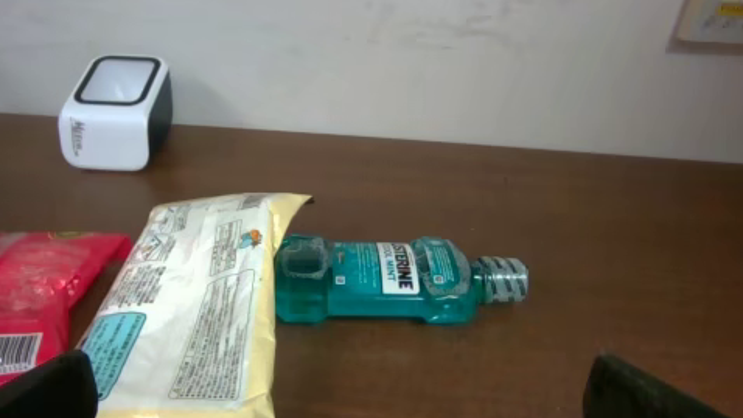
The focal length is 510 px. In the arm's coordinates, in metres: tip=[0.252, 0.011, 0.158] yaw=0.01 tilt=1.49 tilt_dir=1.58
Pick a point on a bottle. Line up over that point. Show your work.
Bottle: at (392, 280)
Going straight down, the gripper lands: below the image
Gap right in the image ≈ 0.040 m
Gap up in the image ≈ 0.199 m
Image right, in the arm's axes = (cos(yaw), sin(yaw)) = (cos(0.01), sin(0.01)) = (1.000, 0.010)
Image up, in the arm's axes = (-sin(yaw), cos(yaw)) = (-0.010, 1.000)
Move = gap right × image right + gap up × image up = 0.040 × (1.000, 0.010) + 0.199 × (-0.010, 1.000) = (0.038, 0.199) m
New position = tip + move = (0.252, 0.011) + (0.038, 0.199) = (0.290, 0.210) m
Distance to move = √(0.038² + 0.199²) = 0.203 m
Already lined up (within 0.02 m)? 0.203 ≥ 0.02, so no
